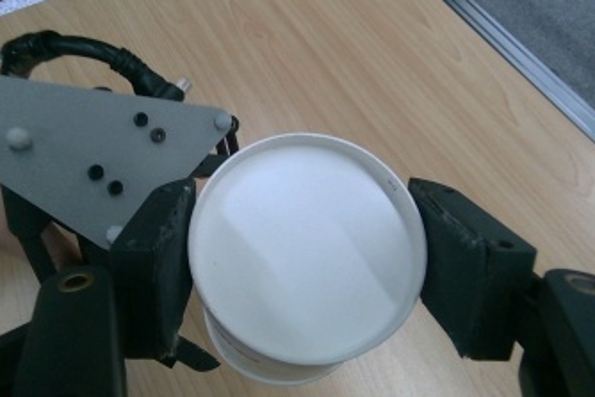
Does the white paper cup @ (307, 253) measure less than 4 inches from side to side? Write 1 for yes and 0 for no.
1
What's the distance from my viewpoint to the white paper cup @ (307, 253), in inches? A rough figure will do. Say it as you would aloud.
three inches
